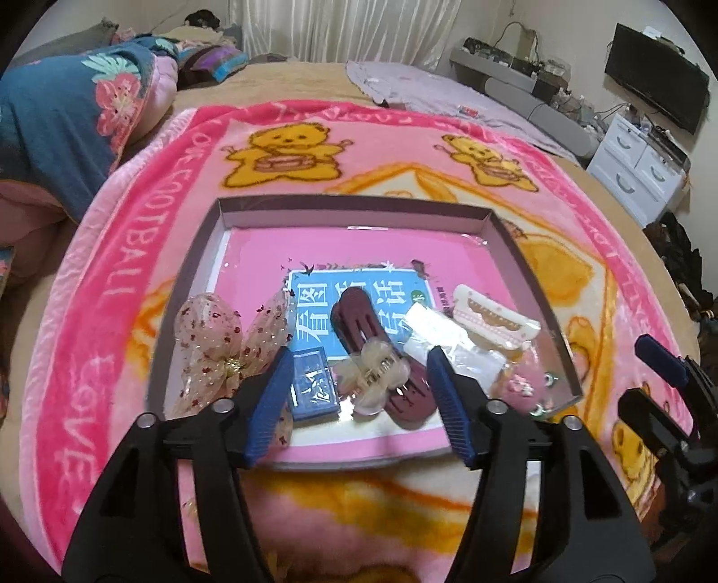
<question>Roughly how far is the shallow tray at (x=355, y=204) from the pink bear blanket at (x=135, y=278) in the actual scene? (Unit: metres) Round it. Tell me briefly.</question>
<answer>Approximately 0.24m.</answer>
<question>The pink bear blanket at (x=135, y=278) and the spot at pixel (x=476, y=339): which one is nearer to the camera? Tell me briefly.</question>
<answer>The spot at pixel (x=476, y=339) is in front.</answer>
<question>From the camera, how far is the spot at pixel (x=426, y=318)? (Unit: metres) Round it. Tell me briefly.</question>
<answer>Close to 0.20m.</answer>
